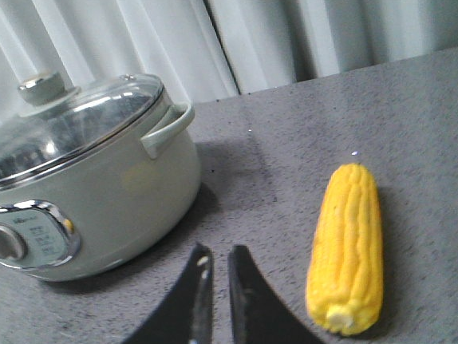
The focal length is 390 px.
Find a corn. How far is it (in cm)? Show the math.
Position in the image: (345, 278)
Opposite edges: (313, 249), (381, 249)
Size in pixels = 381 - 313 = 68 px
Physical size ≈ 4.6 cm
Distance = focal length × physical size / size in pixels = 390 × 4.6 / 68 = 26.4 cm
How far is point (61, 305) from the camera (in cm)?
39.7
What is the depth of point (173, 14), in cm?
67.4
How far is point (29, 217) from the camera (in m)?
0.346
